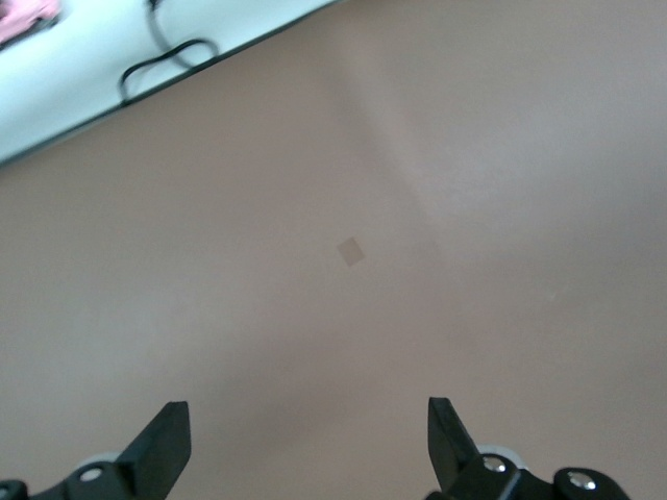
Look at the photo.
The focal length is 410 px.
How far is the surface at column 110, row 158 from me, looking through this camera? 50.3 cm
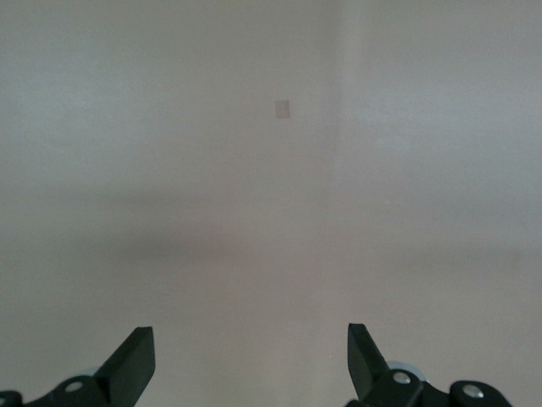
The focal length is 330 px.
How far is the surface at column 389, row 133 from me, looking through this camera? 56.2 cm
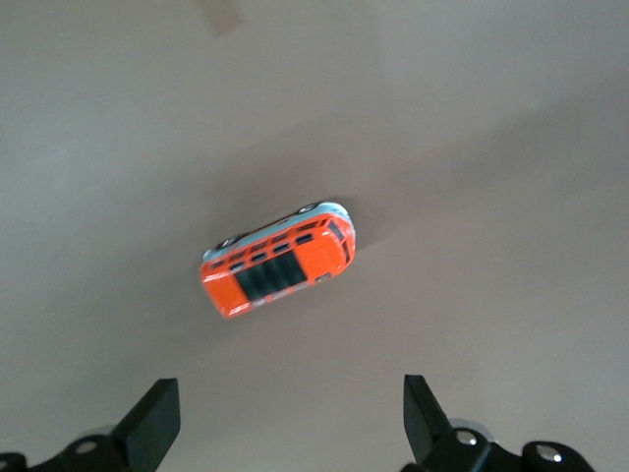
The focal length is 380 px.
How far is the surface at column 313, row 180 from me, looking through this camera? 31.0 cm
